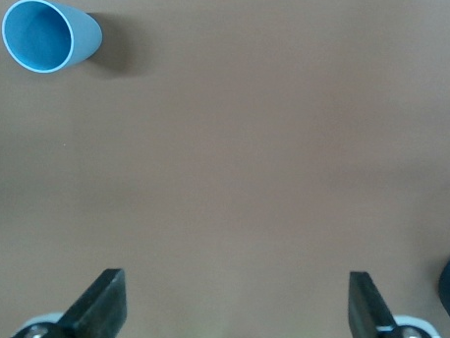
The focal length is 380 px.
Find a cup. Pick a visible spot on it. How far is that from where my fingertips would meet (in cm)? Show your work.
Where the fingertips would meet: at (240, 280), depth ≈ 16.4 cm
Cup: at (50, 36), depth ≈ 48.2 cm
Forward = object depth - fingertip depth = 48.2 - 16.4 = 31.8 cm
Right of the fingertips ≈ -26.4 cm
Down from the fingertips ≈ -19.4 cm
Distance = √(forward² + right² + down²) = √(31.8² + (-26.4)² + (-19.4)²) = 45.7 cm
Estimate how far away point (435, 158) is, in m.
0.558
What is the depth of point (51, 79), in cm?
53.3
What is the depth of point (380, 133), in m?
0.548
